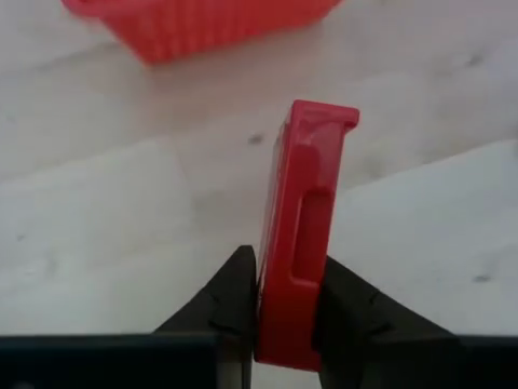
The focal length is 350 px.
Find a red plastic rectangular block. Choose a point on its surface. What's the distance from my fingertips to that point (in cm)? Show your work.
Where the fingertips would meet: pixel (276, 259), depth ≈ 11.0 cm
Red plastic rectangular block: pixel (319, 123), depth ≈ 7.9 cm
Ahead = object depth - fingertip depth = 7.9 - 11.0 = -3.1 cm
Right of the fingertips ≈ 0.7 cm
Down from the fingertips ≈ -3.6 cm
Straight-line distance = √(ahead² + right² + down²) = √((-3.1)² + 0.7² + (-3.6)²) = 4.8 cm
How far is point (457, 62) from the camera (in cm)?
17.1
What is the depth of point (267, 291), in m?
0.080
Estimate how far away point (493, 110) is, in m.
0.169
